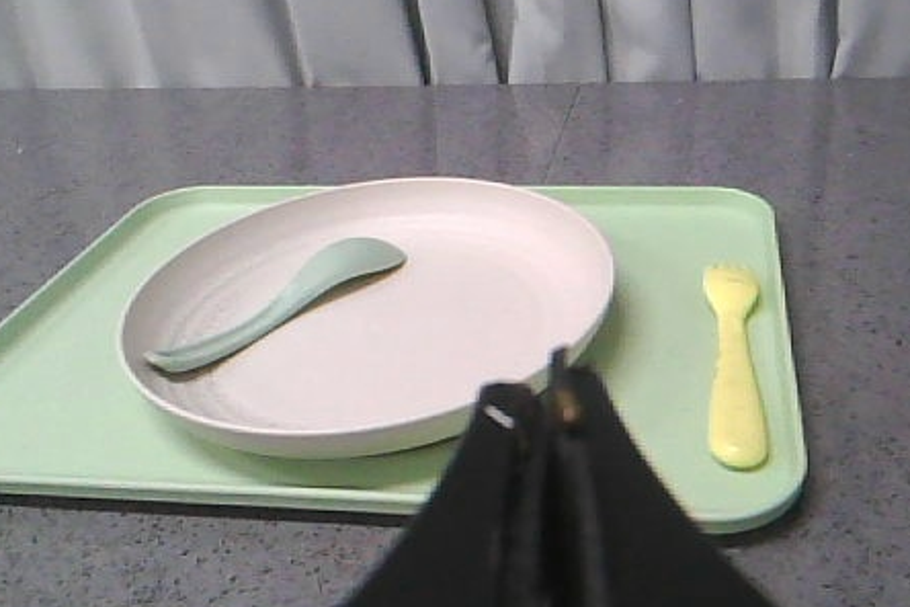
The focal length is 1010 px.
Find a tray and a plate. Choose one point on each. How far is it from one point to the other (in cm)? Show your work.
Tray: at (35, 413), depth ≈ 44.9 cm
Plate: at (382, 368), depth ≈ 45.2 cm
Gap in the image plane ≈ 15.3 cm
Depth gap = 45.2 - 44.9 = 0.3 cm
Straight-line distance = √(gap in the image plane² + depth gap²) = √(15.3² + 0.3²) = 15.3 cm
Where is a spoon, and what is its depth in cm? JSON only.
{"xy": [347, 259], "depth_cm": 51.8}
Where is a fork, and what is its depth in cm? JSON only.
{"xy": [738, 427], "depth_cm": 39.1}
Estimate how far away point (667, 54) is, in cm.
79.1
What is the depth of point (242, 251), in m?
0.53
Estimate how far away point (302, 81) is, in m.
0.86
